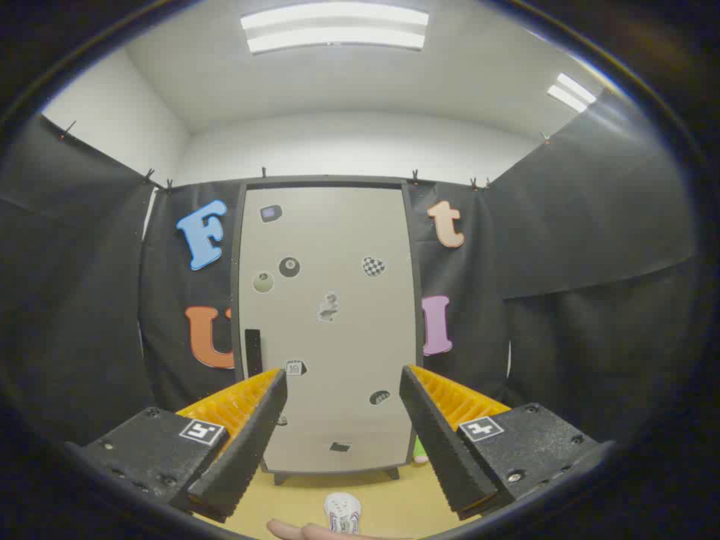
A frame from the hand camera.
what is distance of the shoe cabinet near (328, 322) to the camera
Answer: About 48 centimeters
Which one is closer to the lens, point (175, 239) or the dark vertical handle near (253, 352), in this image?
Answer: The dark vertical handle near (253, 352)
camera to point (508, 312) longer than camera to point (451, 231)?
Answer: No
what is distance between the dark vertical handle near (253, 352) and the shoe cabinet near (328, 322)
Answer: About 17 centimeters
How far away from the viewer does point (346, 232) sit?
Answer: About 53 centimeters
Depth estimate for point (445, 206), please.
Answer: About 130 centimeters
